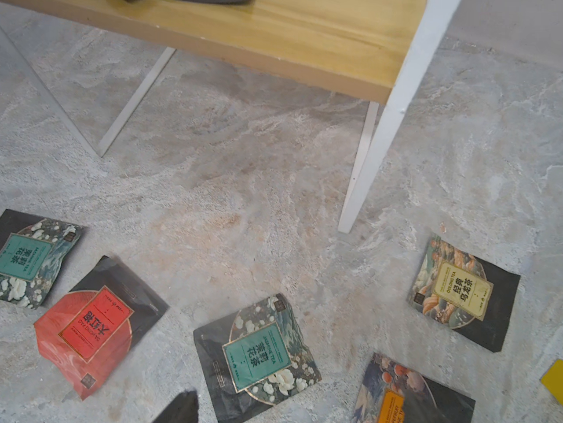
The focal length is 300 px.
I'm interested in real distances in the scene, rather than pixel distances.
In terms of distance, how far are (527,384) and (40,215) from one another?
19.43 inches

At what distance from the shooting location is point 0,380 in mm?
251

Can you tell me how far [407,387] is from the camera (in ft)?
0.77

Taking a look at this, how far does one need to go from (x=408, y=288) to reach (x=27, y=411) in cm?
34.1

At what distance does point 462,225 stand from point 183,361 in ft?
0.99

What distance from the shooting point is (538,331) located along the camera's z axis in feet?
0.83

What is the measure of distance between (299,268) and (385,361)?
10.9cm

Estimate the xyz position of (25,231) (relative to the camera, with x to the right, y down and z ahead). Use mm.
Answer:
(-257, 20, 314)

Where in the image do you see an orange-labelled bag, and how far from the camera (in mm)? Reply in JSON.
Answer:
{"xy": [387, 419], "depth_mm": 223}

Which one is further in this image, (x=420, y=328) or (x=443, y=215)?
(x=443, y=215)

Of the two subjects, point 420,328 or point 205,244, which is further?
point 205,244

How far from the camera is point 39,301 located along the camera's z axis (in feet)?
0.92

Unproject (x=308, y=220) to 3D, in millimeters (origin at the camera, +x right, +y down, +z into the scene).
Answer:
(29, 11, 313)

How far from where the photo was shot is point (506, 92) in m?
0.40

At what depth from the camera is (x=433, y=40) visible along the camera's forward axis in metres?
0.13

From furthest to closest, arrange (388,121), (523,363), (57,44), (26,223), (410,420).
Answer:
(57,44) → (26,223) → (523,363) → (388,121) → (410,420)

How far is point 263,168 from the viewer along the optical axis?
0.35m

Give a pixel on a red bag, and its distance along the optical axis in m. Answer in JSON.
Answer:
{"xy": [95, 327], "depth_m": 0.265}

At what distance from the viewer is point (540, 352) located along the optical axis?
0.25 m
